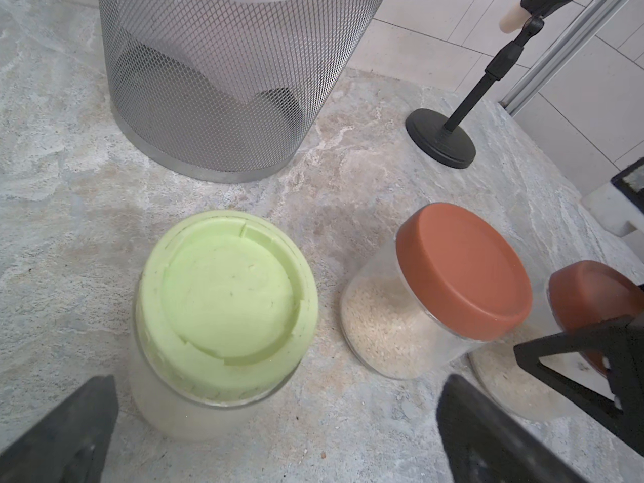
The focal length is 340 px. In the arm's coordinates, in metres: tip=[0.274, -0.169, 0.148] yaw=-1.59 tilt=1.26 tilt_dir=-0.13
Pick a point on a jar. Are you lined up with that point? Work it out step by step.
Jar: at (440, 291)
Spot straight below the gripper: (194, 467)
Gap right in the picture ~ 0.113 m
Gap up in the picture ~ 0.069 m
Picture right, in the arm's axes = (cos(yaw), sin(yaw)) = (cos(-1.59), sin(-1.59)) = (-0.019, -1.000)
Picture up, in the arm's axes = (-sin(yaw), cos(yaw)) = (1.000, -0.019)
Move = gap right * picture right + gap up * picture up = 0.113 * (-0.019, -1.000) + 0.069 * (1.000, -0.019) = (0.067, -0.114) m
New position = tip + move = (0.274, -0.169) + (0.067, -0.114) = (0.341, -0.283) m
Length of the move = sqrt(0.067**2 + (-0.114)**2) = 0.132 m
Lined up (within 0.02 m)? 0.132 >= 0.02, so no
